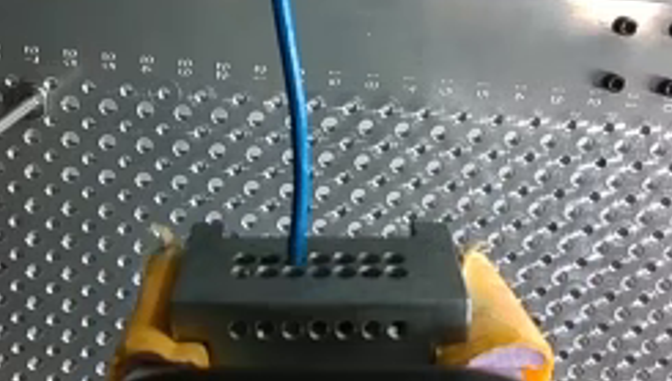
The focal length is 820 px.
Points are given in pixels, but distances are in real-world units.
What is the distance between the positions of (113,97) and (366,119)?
136 mm

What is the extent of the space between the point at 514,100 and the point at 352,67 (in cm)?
8.9

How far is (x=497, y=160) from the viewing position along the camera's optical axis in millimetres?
458

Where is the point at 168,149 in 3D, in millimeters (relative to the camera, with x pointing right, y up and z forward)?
(-91, 22, 447)

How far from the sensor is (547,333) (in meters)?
0.496

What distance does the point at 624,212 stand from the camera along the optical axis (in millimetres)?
471

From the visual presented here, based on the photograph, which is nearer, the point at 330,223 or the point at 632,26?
the point at 632,26

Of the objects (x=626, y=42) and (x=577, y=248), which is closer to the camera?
(x=626, y=42)

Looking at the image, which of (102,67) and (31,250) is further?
(31,250)

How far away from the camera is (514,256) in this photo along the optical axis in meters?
0.480

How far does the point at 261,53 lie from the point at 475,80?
0.115 metres

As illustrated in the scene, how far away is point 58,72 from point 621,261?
330mm

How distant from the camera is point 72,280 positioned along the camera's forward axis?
47.1 cm

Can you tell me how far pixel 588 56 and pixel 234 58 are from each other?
0.187 m

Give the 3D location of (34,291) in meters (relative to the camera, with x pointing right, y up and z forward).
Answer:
(-0.174, -0.058, 0.472)

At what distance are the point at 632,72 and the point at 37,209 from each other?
33.3cm

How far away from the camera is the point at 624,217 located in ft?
1.550

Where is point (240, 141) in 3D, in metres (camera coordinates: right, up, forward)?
(-0.052, 0.027, 0.447)

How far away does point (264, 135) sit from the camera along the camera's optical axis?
447 millimetres

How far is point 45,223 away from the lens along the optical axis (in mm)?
458

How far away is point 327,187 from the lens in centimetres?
45.9
